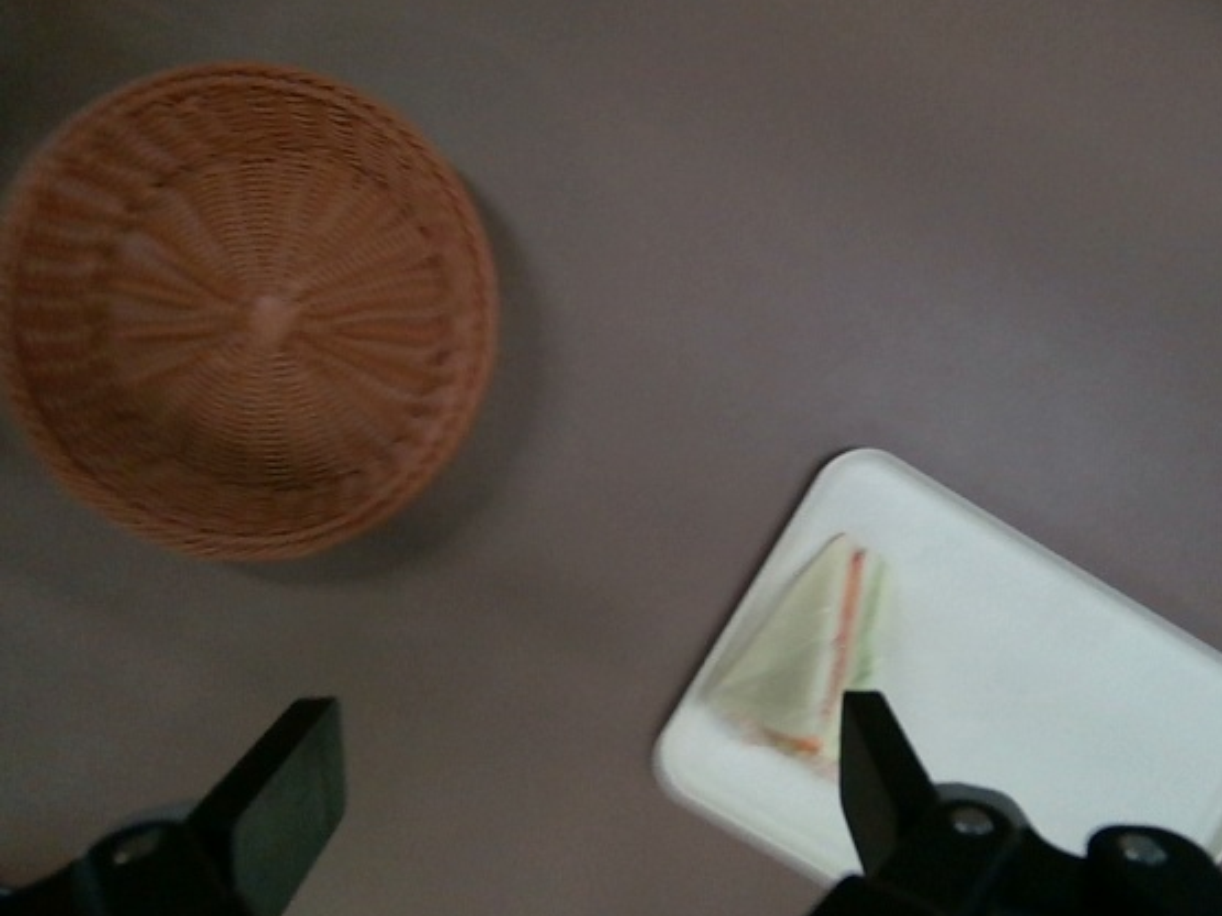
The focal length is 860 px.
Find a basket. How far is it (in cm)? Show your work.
Pixel: (252, 302)
Endpoints: (248, 64), (248, 558)
Size in the image = 558 - 64 = 494 px
Actual size ≈ 28.9 cm
Distance from the camera = focal length · actual size / size in the image = 860 · 28.9 / 494 = 50.3 cm
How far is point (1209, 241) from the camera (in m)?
0.575
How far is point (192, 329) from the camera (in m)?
0.535
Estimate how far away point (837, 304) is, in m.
0.566
